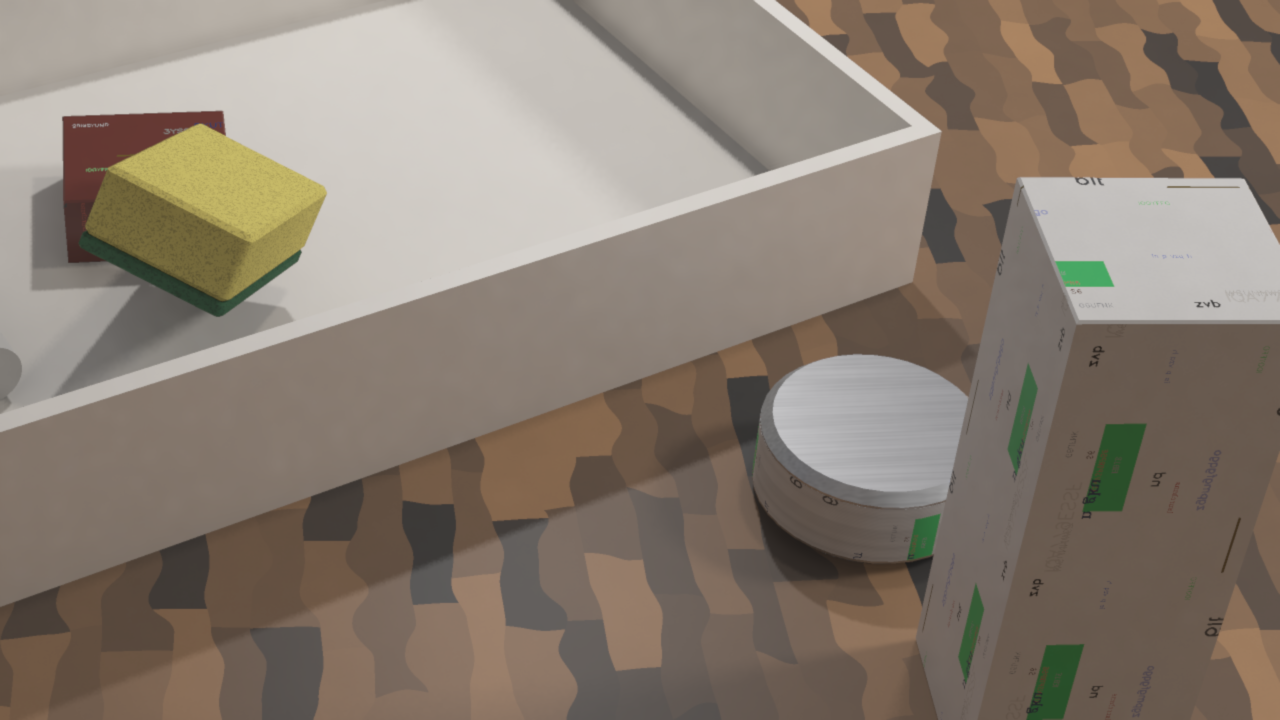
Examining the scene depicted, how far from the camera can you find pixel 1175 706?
755 millimetres

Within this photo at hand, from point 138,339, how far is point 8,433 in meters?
0.157

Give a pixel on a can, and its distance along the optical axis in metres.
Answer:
(859, 456), 0.845 metres

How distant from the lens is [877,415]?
864 mm

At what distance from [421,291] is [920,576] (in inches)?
8.08

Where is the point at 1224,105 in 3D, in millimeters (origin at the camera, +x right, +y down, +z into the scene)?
(276, -120, 1122)

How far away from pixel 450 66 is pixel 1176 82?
347mm

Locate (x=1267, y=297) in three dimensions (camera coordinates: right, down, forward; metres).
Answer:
(0.176, -0.018, 0.666)

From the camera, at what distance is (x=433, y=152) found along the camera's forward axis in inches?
40.55

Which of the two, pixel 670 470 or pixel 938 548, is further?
pixel 670 470

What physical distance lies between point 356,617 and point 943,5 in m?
0.512

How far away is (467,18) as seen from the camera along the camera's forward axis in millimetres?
1120

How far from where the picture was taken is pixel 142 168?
2.797 feet

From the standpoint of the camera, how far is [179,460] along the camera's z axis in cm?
80.9

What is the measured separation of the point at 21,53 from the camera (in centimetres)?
103.0

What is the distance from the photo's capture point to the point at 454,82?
1075mm

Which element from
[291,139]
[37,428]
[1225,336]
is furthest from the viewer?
[291,139]

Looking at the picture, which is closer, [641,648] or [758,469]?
[641,648]
